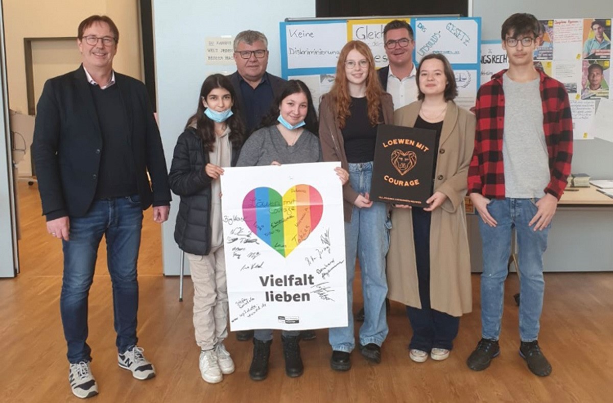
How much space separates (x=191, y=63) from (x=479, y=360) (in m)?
2.80

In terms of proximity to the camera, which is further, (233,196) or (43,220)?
(43,220)

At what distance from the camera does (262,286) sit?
8.80 feet

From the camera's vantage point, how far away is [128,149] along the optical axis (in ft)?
8.73

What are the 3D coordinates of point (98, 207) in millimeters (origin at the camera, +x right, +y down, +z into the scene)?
(-897, 26, 2637)

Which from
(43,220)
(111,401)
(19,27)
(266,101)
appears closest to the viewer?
(111,401)

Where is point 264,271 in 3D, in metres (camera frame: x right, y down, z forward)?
(-0.18, 0.31, 2.68)

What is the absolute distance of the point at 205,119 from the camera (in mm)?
2709

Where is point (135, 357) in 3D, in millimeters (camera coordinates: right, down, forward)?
(-804, 733, 2873)

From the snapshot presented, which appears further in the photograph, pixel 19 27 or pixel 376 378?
pixel 19 27

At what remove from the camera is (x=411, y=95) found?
3568 mm

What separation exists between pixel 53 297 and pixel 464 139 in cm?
287

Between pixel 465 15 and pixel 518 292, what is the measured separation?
196 centimetres

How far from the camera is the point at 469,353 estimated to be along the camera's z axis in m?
3.06

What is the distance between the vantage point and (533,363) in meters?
2.83

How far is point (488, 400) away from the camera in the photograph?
258cm

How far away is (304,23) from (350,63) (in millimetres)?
1472

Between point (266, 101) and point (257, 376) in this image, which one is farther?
point (266, 101)

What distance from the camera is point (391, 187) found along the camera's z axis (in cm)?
273

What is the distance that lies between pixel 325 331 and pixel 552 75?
240cm

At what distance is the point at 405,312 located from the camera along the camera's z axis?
3729 mm

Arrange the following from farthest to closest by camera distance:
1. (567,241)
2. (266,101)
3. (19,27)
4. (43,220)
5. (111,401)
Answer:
(19,27) > (43,220) > (567,241) > (266,101) > (111,401)

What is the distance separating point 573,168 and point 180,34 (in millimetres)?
2943
